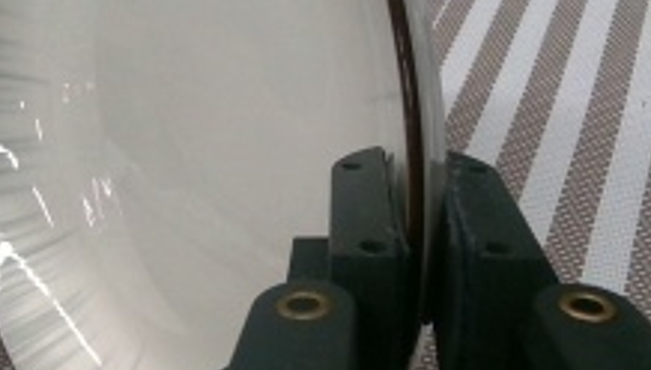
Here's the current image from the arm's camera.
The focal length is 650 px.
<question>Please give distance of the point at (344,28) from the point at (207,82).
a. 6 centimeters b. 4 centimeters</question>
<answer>a.</answer>
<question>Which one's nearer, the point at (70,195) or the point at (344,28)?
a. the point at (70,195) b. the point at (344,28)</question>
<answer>b.</answer>
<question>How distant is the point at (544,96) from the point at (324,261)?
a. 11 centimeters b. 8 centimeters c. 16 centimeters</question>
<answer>c.</answer>
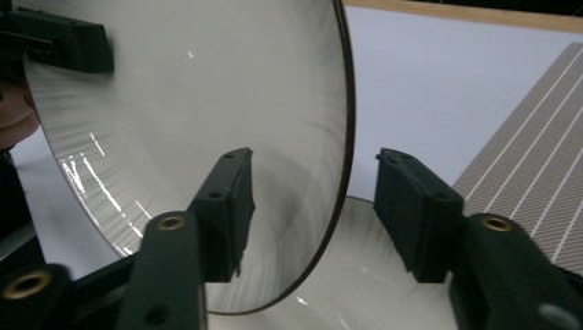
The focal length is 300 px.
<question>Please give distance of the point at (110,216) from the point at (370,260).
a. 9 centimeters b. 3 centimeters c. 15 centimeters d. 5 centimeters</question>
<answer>c.</answer>
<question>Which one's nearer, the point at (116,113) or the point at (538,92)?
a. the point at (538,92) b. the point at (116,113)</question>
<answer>b.</answer>
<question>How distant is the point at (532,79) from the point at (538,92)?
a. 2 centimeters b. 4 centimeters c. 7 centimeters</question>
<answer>a.</answer>
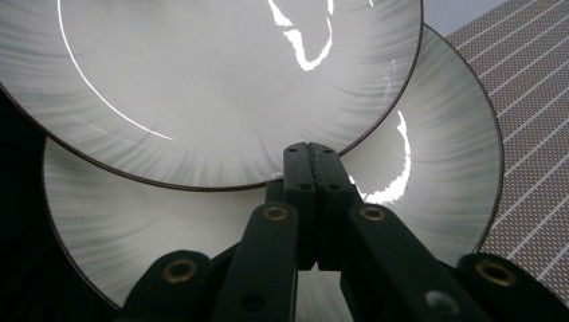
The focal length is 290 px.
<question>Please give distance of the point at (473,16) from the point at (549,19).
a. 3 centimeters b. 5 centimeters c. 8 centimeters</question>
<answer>b.</answer>
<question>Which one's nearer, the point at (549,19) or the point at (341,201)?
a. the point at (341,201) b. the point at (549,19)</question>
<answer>a.</answer>
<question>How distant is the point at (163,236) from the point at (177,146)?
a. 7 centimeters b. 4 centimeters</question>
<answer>b.</answer>
